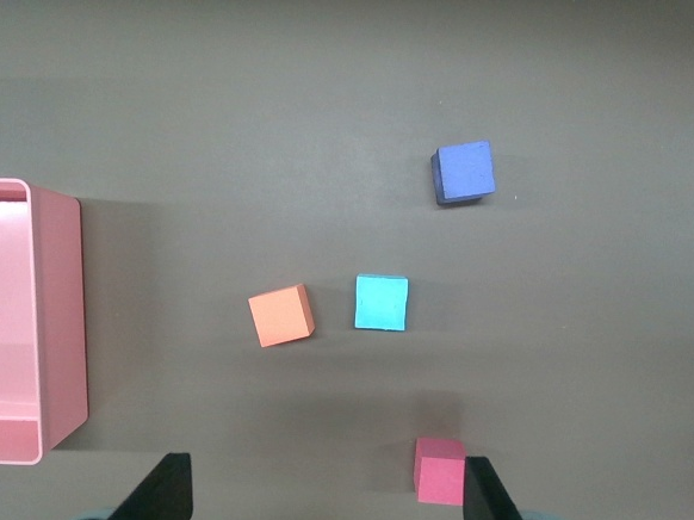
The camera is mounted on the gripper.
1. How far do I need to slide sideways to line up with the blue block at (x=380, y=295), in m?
Close to 0.035 m to the right.
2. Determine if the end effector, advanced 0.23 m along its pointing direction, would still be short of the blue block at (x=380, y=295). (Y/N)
Y
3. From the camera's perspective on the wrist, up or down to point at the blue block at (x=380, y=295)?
Up from the camera's view.
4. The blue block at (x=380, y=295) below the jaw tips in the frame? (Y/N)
N.
